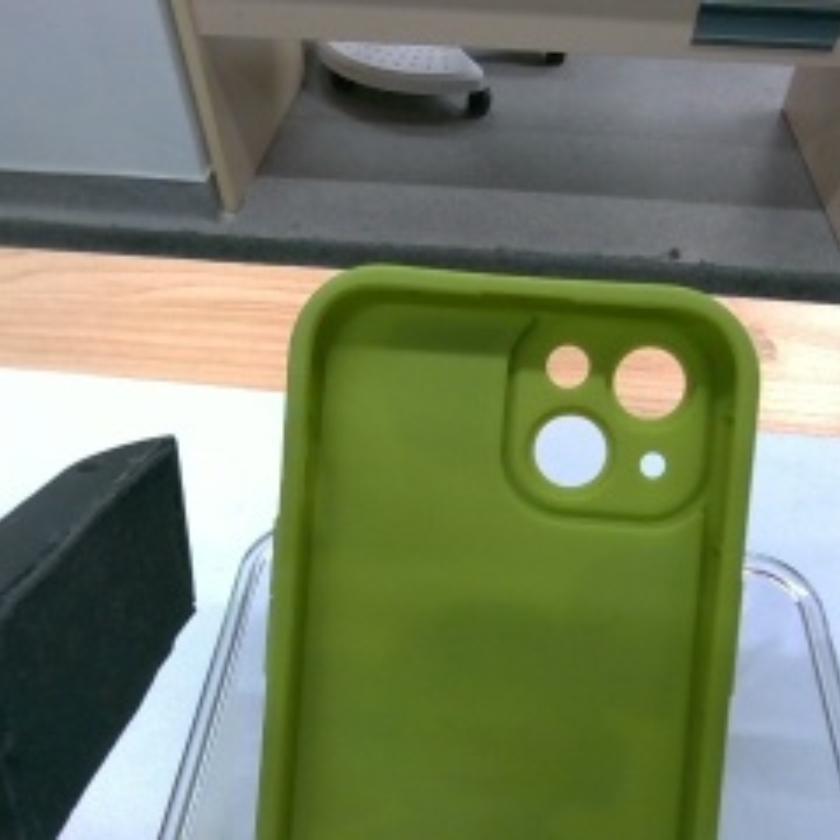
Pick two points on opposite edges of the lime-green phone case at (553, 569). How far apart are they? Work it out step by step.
Actual size ≈ 7.7 cm
Opposite edges: (277, 548), (741, 584)
Size in pixels = √((741 - 277)² + (584 - 548)²) = 465 px
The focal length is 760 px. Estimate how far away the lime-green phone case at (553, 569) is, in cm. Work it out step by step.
Depth = focal length × actual size / size in pixels = 760 × 7.7 / 465 = 12.6 cm
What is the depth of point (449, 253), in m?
1.372
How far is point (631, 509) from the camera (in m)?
0.130
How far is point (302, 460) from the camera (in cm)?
12.6
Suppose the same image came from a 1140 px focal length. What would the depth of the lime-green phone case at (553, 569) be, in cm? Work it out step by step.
Depth = focal length × actual size / size in pixels = 1140 × 7.7 / 465 = 18.9 cm
